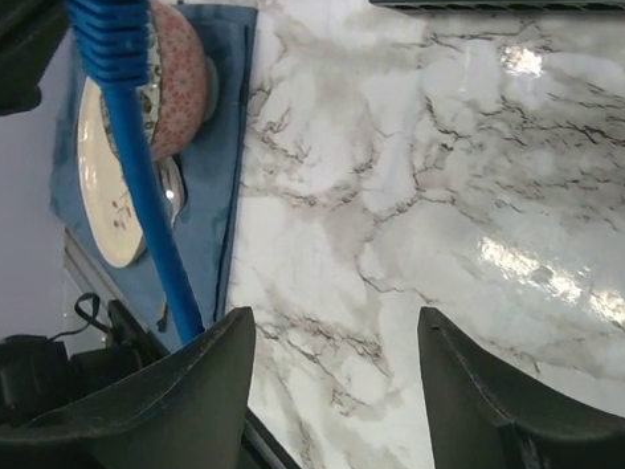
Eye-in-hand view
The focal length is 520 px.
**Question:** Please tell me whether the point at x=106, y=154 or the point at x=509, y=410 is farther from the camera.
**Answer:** The point at x=106, y=154

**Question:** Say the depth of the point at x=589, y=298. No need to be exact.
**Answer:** 0.18 m

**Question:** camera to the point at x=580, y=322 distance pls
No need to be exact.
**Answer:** 0.19 m

